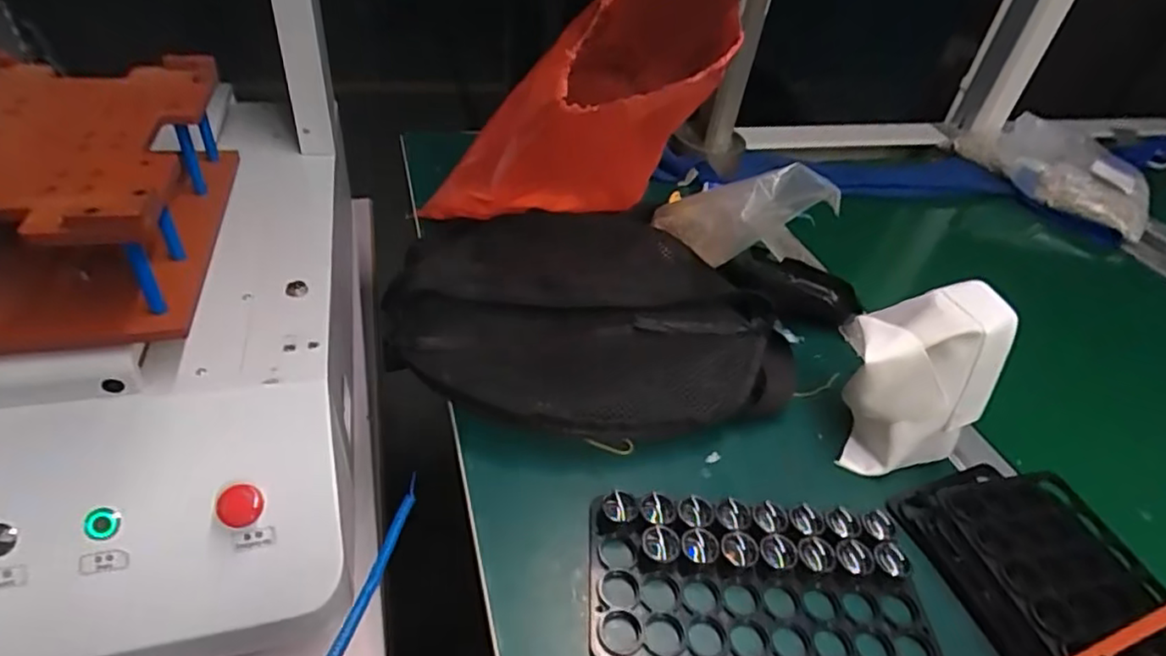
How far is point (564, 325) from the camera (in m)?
0.487
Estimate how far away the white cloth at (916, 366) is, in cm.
44.2
